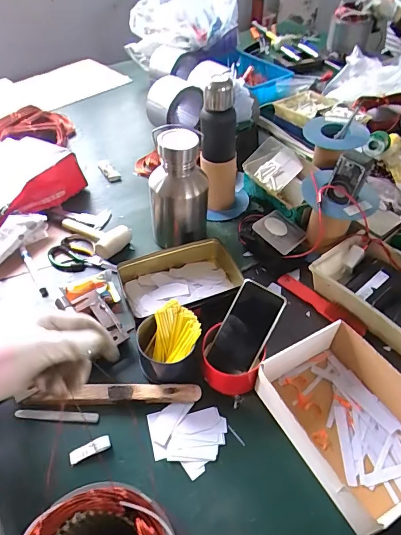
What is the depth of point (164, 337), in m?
0.58
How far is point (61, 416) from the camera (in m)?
0.59
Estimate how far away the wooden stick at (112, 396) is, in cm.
61.0
